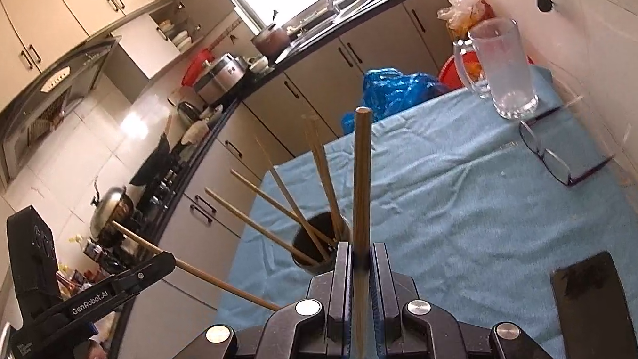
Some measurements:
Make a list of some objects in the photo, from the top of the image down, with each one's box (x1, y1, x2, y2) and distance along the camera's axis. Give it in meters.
1. clear glass mug: [454, 18, 538, 119]; 0.339 m
2. brown cooking pot: [251, 22, 290, 64]; 1.674 m
3. silver rice cooker: [193, 53, 249, 105]; 1.491 m
4. blue plastic bag: [341, 68, 449, 134]; 0.900 m
5. eyeglasses: [519, 106, 614, 187]; 0.323 m

